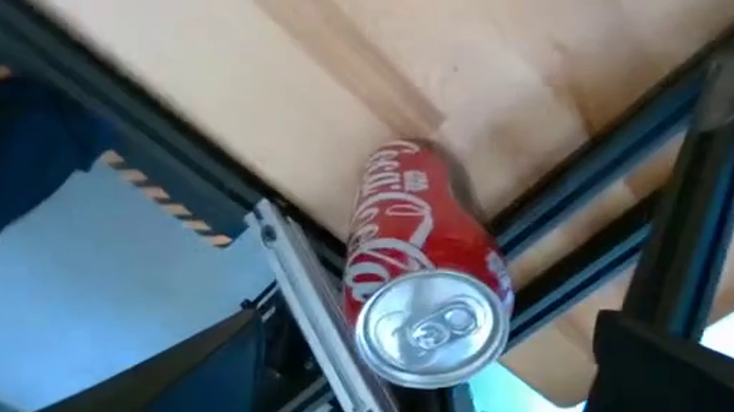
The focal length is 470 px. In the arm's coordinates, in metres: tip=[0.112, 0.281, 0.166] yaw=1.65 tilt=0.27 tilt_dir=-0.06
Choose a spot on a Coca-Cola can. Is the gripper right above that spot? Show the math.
Coca-Cola can: at (428, 291)
Spot straight below the gripper: (423, 99)
Error right in the image ≈ 0.001 m
Error up in the image ≈ -0.027 m
Image right, in the arm's axes = (cos(yaw), sin(yaw)) = (cos(1.65), sin(1.65)) = (-0.079, 0.997)
Image up, in the arm's axes = (-sin(yaw), cos(yaw)) = (-0.997, -0.079)
Move = error right · image right + error up · image up = 0.001 · (-0.079, 0.997) + (-0.027) · (-0.997, -0.079) = (0.027, 0.003) m
New position = tip + move = (0.112, 0.281) + (0.027, 0.003) = (0.139, 0.284) m
Length of the move = √(0.027² + 0.003²) = 0.027 m
Lined up (within 0.02 m)? 0.027 ≥ 0.02, so no
